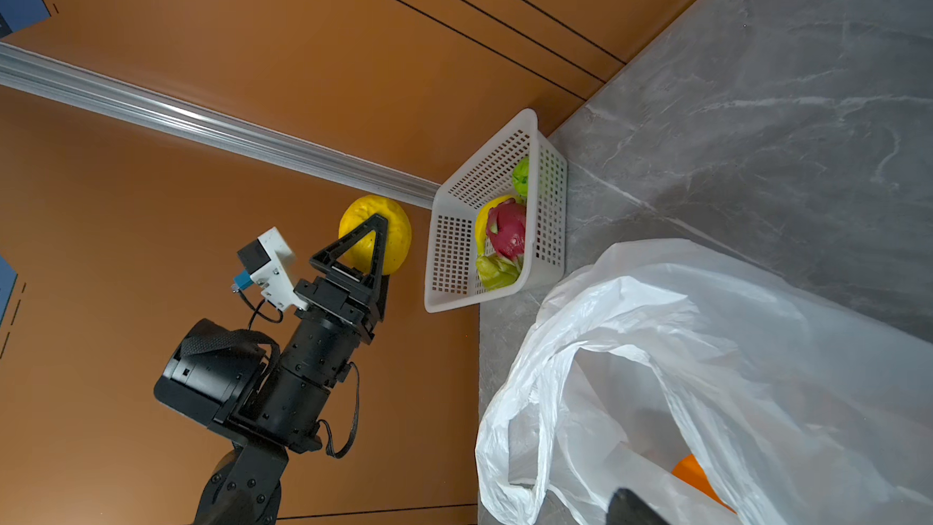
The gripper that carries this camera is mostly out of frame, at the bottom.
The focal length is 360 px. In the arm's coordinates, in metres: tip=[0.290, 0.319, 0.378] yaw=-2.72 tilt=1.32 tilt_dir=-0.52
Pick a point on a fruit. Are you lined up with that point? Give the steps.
Fruit: pixel (350, 221)
Going straight down, the gripper lands at: (793, 492)
Offset right in the picture ≈ -0.199 m
Offset up in the picture ≈ 0.225 m
Picture right, in the arm's axes = (cos(yaw), sin(yaw)) = (cos(-2.72), sin(-2.72)) = (-0.912, -0.409)
Picture up, in the arm's axes = (-sin(yaw), cos(yaw)) = (0.409, -0.912)
Move = offset right · picture right + offset up · picture up = -0.199 · (-0.912, -0.409) + 0.225 · (0.409, -0.912) = (0.274, -0.124) m
Goal = tip + move = (0.290, 0.319) + (0.274, -0.124) = (0.564, 0.195) m
Distance to move = √(0.274² + (-0.124)²) = 0.301 m
Lined up (within 0.02 m)? 0.301 ≥ 0.02, so no
